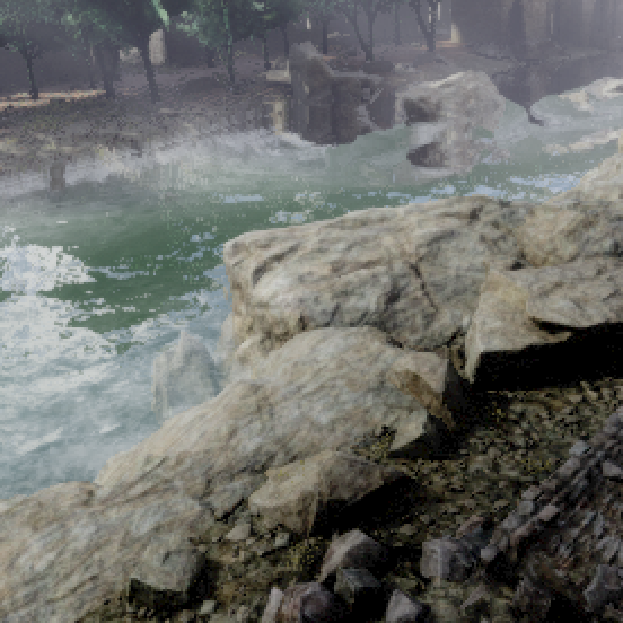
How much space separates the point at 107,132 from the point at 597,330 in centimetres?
2953

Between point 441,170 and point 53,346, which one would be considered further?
point 441,170

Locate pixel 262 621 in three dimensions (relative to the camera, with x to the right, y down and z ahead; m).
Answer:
(-0.48, 2.90, 7.30)

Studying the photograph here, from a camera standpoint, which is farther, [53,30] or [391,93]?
[391,93]

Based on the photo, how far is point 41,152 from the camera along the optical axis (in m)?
31.9

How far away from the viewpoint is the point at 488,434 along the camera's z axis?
10.1 metres

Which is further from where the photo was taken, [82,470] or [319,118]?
[319,118]

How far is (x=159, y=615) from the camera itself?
7.58 m

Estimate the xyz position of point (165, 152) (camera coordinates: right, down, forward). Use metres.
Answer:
(-7.03, -7.77, 33.83)

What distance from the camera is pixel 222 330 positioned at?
55.2 ft

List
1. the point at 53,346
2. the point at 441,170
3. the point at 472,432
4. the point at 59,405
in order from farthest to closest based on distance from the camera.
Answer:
1. the point at 441,170
2. the point at 53,346
3. the point at 59,405
4. the point at 472,432

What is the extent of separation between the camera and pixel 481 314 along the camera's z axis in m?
12.0

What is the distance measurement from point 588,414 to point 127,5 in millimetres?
34848

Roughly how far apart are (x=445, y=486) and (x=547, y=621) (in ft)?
8.05

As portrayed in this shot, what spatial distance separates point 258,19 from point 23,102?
49.4ft

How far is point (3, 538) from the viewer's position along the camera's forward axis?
8916 millimetres

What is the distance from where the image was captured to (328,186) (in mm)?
31698

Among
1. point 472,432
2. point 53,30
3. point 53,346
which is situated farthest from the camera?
point 53,30

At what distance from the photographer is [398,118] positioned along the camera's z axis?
4459 cm

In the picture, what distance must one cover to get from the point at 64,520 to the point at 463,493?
4.83 metres

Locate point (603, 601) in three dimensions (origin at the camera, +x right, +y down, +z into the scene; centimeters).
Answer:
(255, 249, 680)

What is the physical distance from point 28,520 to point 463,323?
820 centimetres

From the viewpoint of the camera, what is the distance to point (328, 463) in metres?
8.67
